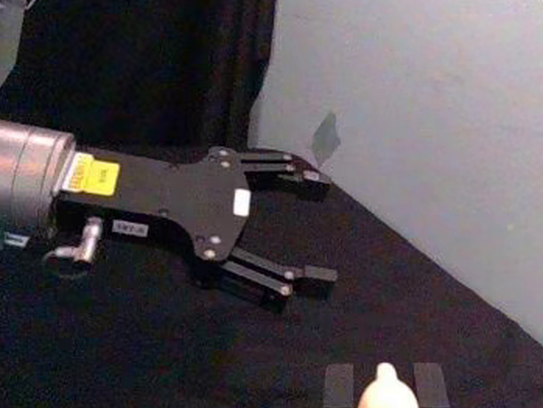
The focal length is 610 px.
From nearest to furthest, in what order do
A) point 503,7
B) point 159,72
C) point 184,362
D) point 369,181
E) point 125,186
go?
point 125,186 → point 184,362 → point 503,7 → point 369,181 → point 159,72

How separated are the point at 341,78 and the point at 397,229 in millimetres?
217

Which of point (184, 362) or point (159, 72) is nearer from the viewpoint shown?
point (184, 362)

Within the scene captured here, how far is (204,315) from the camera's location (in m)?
0.48

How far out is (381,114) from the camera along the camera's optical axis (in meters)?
0.70

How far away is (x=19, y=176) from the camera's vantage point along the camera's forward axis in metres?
0.32

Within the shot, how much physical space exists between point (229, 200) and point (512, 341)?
292 millimetres

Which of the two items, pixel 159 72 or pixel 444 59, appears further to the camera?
pixel 159 72

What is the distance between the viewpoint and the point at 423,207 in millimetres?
640

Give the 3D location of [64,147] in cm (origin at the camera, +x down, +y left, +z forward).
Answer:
(-3.0, 10.6, 33.5)

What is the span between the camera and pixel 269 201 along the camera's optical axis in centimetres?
71.2

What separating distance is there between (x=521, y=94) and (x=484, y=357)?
22.7 centimetres

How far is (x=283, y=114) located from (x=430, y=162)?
346 millimetres

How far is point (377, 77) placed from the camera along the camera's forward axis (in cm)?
70.4

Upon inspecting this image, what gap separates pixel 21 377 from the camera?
1.290 ft

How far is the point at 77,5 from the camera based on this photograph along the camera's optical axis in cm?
87.6

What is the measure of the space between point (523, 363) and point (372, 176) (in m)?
0.31

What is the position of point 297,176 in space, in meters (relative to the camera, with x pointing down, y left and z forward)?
(-0.017, -0.017, 0.383)

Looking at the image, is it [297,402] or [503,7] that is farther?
[503,7]

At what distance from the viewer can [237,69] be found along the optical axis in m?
0.96

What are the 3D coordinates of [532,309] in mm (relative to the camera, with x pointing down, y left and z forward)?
(92, -229, 513)

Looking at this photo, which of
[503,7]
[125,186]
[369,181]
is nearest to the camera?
[125,186]

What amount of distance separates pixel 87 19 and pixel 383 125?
1.509ft
